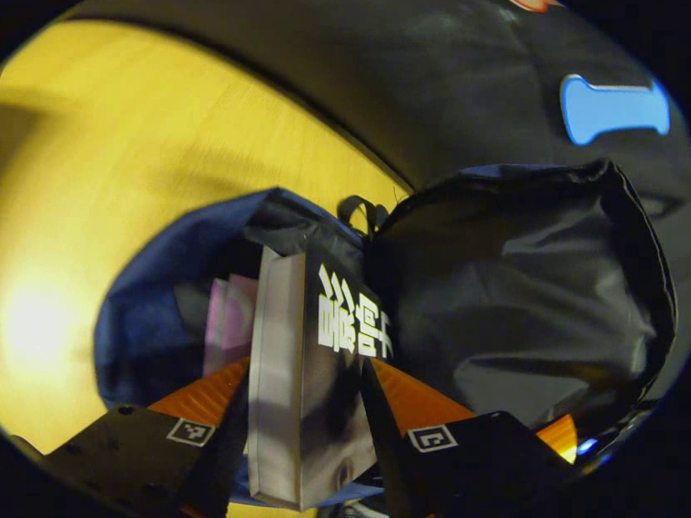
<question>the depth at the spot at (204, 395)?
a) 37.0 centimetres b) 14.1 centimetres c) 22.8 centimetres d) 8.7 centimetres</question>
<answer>d</answer>
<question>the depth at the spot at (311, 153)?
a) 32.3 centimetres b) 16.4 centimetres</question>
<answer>a</answer>
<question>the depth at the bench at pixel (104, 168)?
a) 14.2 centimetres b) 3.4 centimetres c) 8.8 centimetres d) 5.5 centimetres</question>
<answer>a</answer>
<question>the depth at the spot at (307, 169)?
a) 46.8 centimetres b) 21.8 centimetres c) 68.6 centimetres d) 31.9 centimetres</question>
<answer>d</answer>
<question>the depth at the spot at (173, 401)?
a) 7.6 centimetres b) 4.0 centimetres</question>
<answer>a</answer>
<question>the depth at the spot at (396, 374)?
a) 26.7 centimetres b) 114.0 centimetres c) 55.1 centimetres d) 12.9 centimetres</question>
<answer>d</answer>
